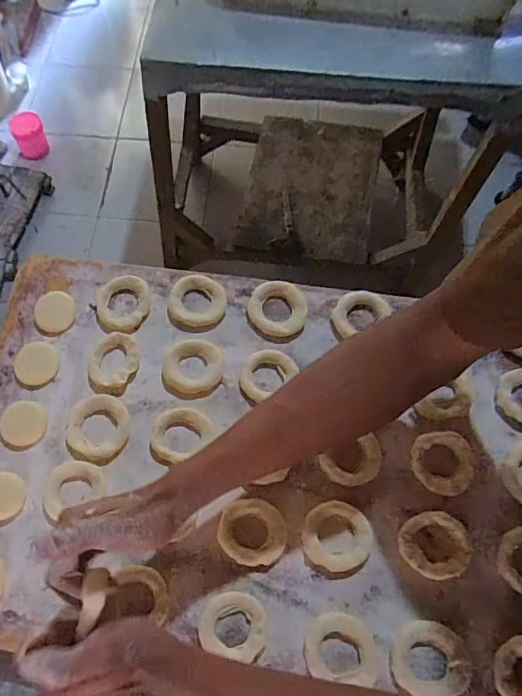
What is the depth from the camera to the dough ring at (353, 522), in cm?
45.0
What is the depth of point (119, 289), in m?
0.52
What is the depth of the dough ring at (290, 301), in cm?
52.4
